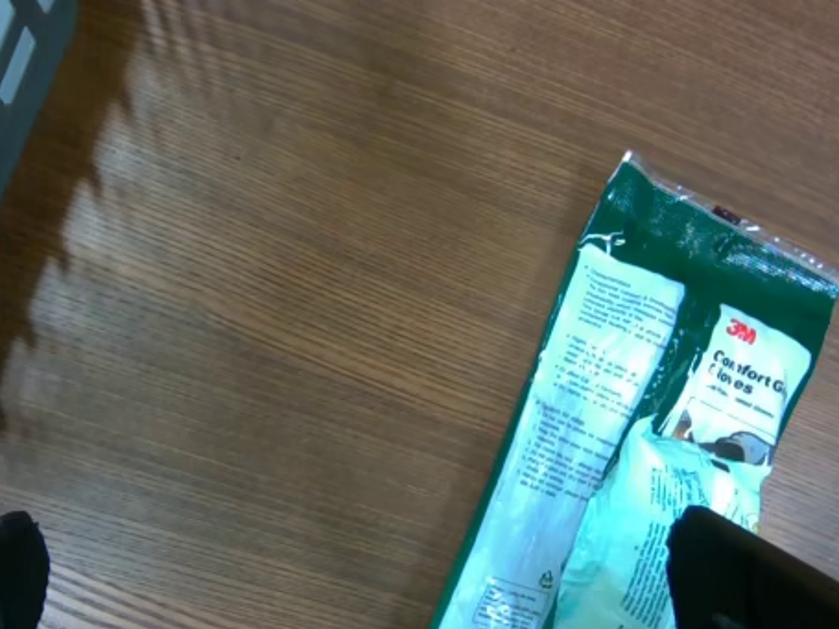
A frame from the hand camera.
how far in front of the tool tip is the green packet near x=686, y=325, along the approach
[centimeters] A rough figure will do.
18
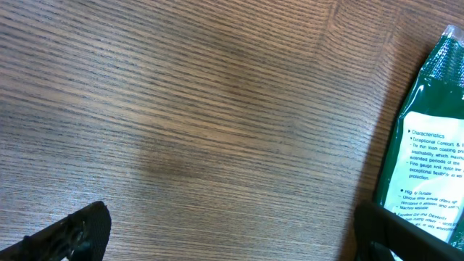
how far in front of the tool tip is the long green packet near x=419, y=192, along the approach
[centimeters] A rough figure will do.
4
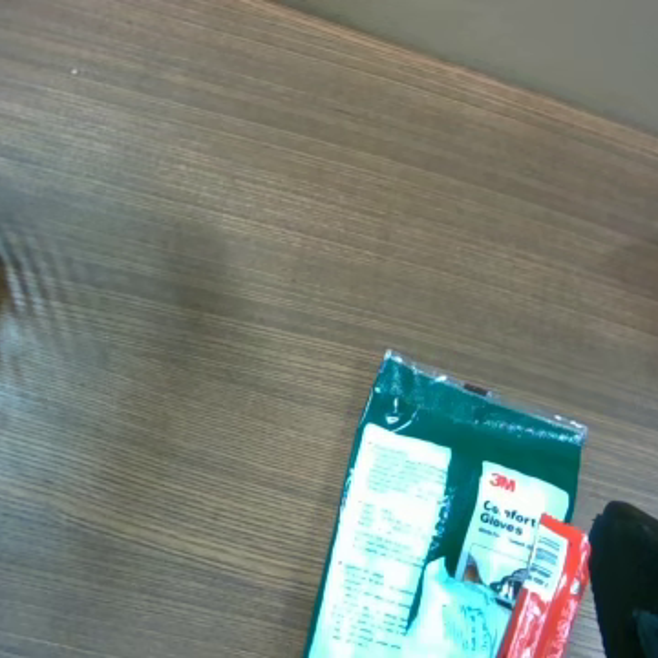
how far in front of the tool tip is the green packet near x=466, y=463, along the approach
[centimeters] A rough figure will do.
20
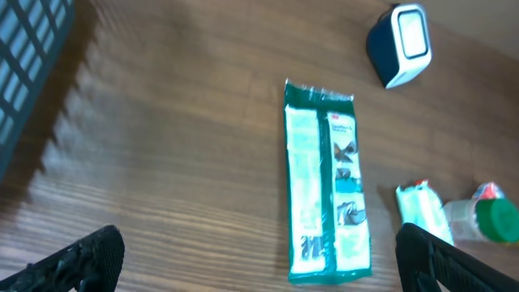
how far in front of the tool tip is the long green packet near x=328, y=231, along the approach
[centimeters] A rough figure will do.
21
